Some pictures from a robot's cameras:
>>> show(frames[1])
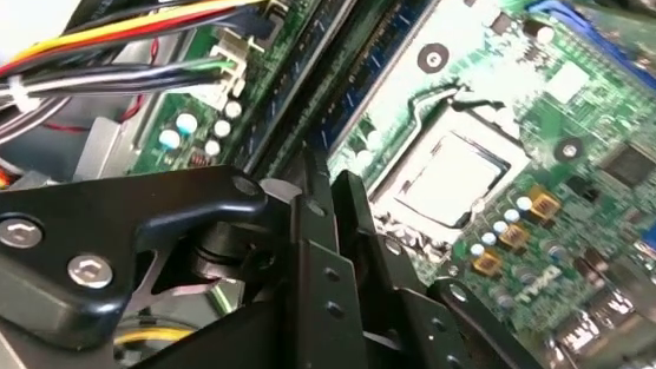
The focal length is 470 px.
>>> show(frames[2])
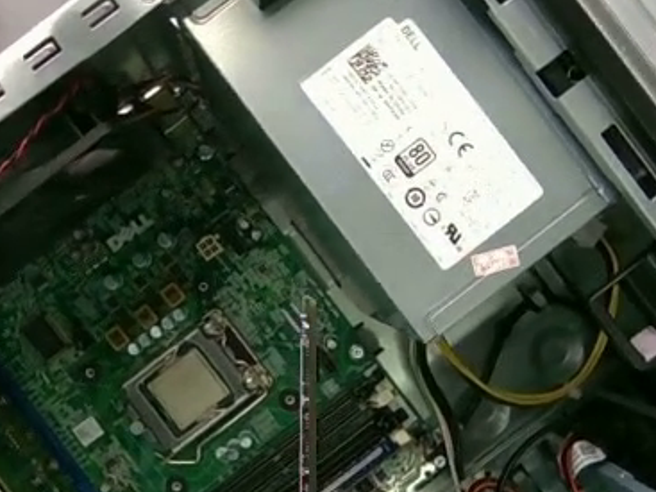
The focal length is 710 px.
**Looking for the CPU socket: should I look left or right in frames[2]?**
left

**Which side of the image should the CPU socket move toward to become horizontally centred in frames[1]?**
left

